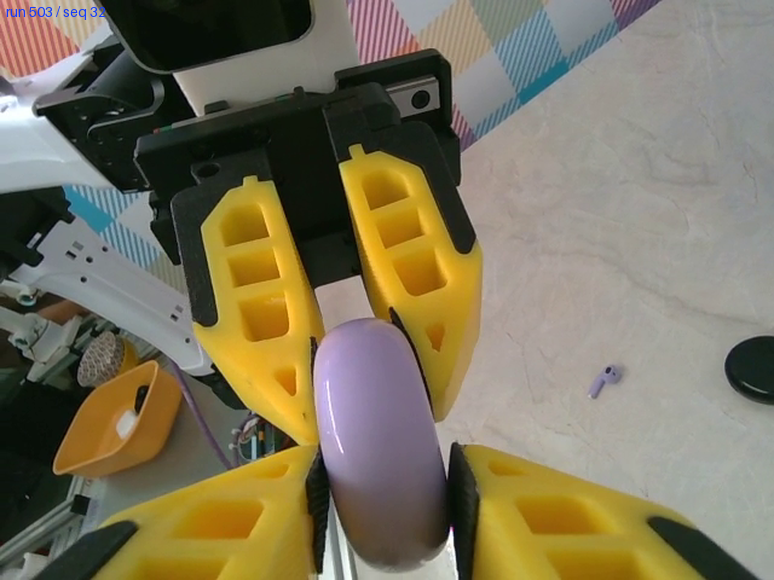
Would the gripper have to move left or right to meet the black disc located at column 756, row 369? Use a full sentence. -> Compared with the jaws, the black disc located at column 756, row 369 is off to the right.
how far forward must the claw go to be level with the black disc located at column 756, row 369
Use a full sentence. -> The black disc located at column 756, row 369 lies ahead of the gripper tips, along the gripper axis, by 200 millimeters.
